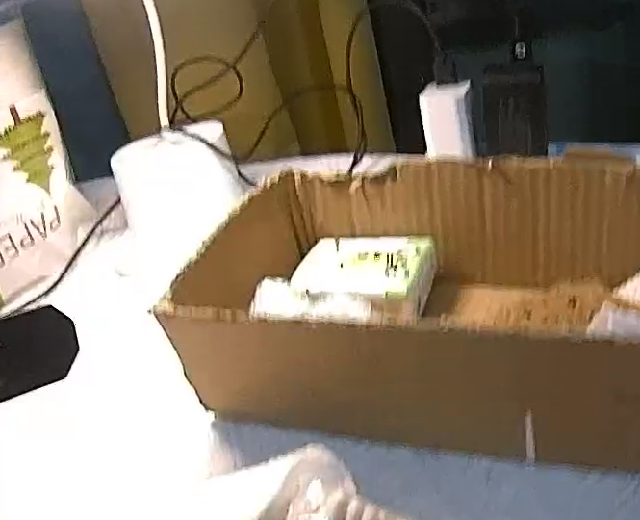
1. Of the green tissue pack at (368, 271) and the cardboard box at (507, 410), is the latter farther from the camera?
no
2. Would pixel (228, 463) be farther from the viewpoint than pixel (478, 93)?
no
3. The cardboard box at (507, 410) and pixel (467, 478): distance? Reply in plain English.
approx 36 millimetres
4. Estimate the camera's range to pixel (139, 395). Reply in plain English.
Close to 295 millimetres.
